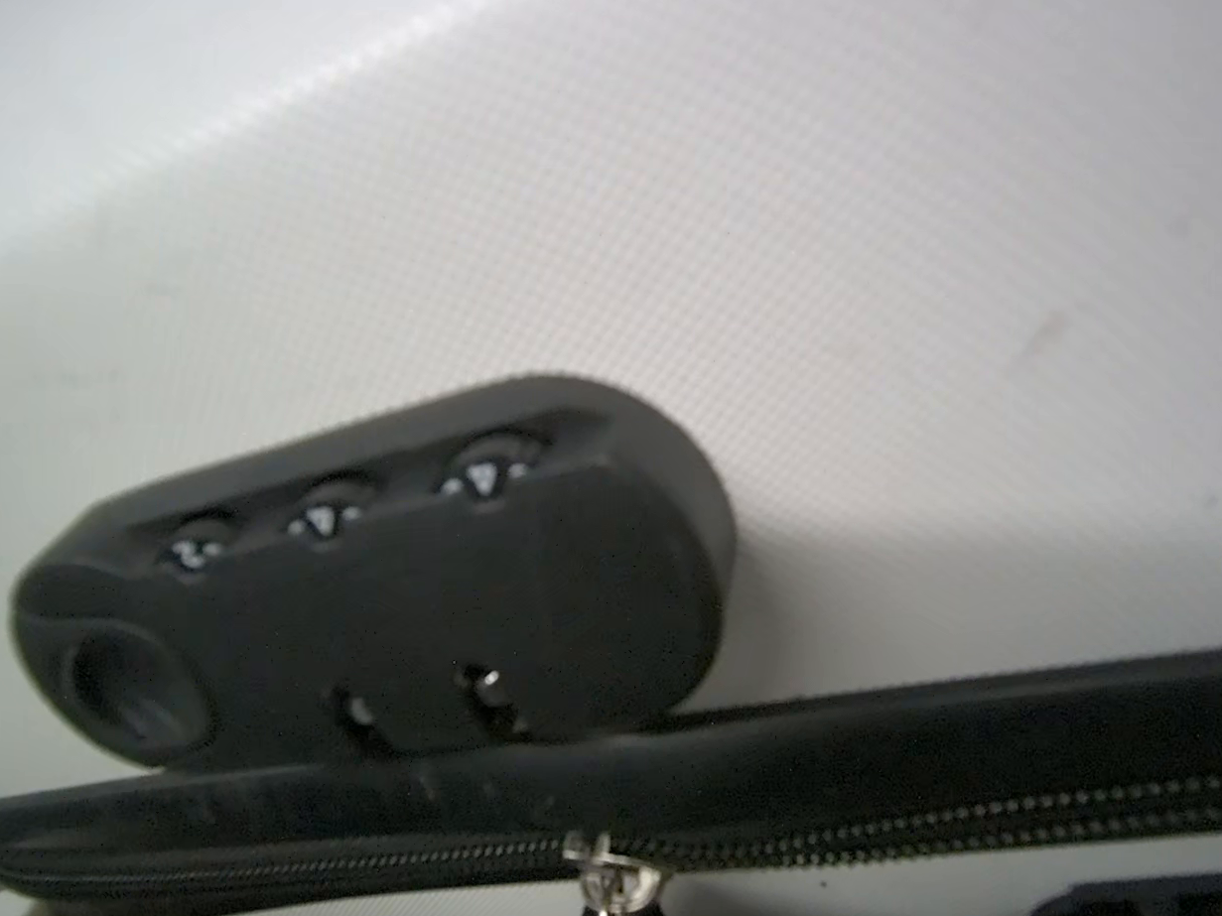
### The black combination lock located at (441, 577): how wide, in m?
Approximately 0.033m

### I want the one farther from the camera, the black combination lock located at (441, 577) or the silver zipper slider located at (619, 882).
The silver zipper slider

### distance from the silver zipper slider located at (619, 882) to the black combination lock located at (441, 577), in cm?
Approximately 4.8cm

